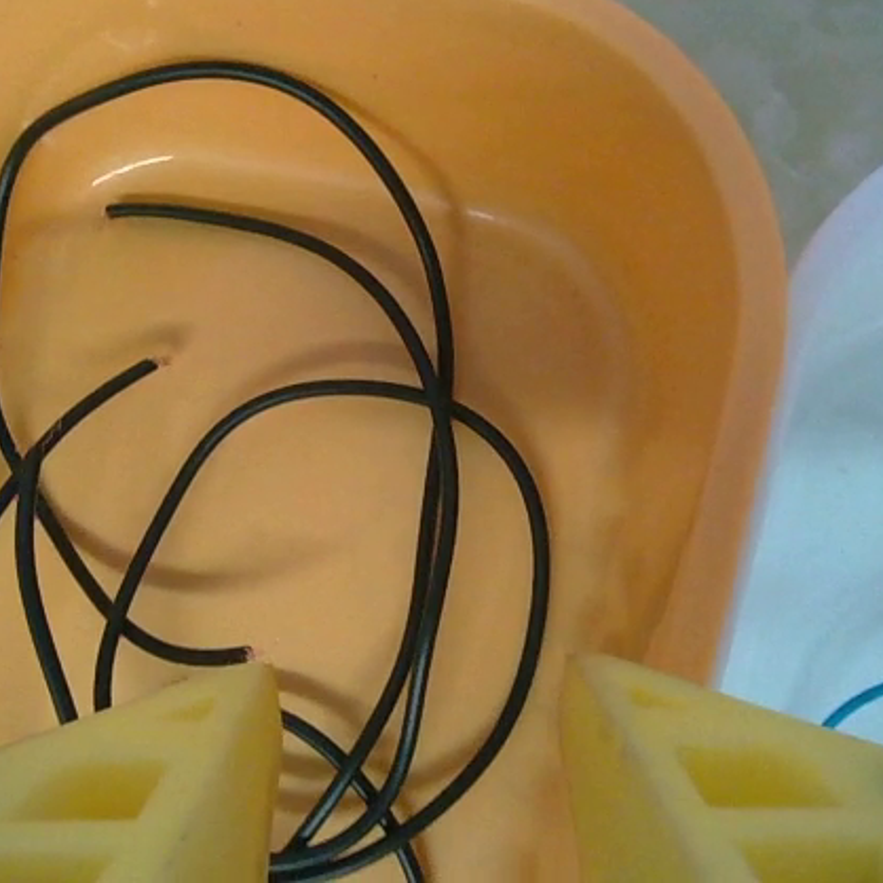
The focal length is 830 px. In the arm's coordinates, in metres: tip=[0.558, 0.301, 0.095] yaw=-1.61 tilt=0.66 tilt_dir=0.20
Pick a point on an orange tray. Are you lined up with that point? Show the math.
Orange tray: pixel (653, 146)
Going straight down, the gripper lands at: (483, 636)
Gap right in the image ≈ 0.032 m
Gap up in the image ≈ 0.070 m
Image right, in the arm's axes = (cos(yaw), sin(yaw)) = (cos(-1.61), sin(-1.61)) = (-0.039, -0.999)
Image up, in the arm's axes = (-sin(yaw), cos(yaw)) = (0.999, -0.039)
Move = gap right * image right + gap up * image up = 0.032 * (-0.039, -0.999) + 0.070 * (0.999, -0.039) = (0.069, -0.035) m
New position = tip + move = (0.558, 0.301) + (0.069, -0.035) = (0.627, 0.266) m
Distance to move = sqrt(0.069^2 + (-0.035)^2) = 0.077 m
Lined up (within 0.02 m)? 0.077 >= 0.02, so no
